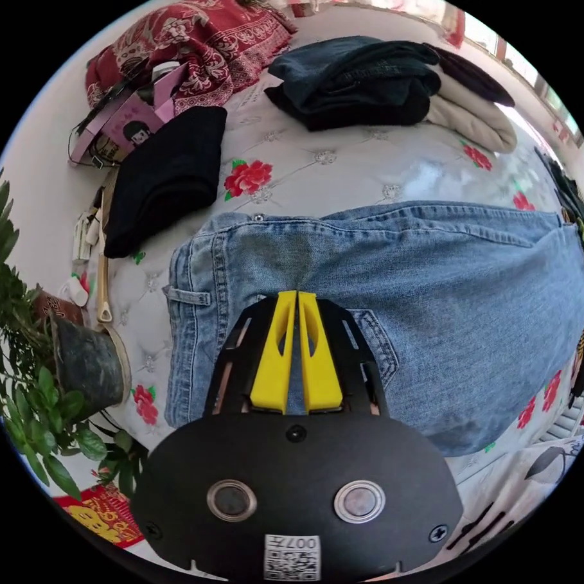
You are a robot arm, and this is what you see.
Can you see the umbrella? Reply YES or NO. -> NO
Where in the image can you see the bed? Not visible? Then just say None. -> x=349, y=166
